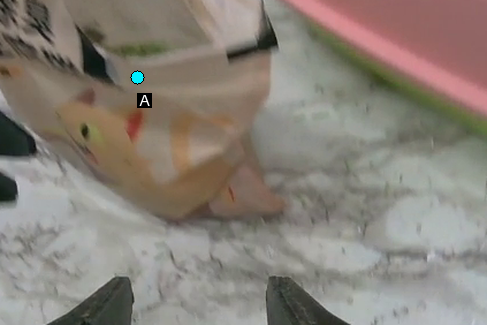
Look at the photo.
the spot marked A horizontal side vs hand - left
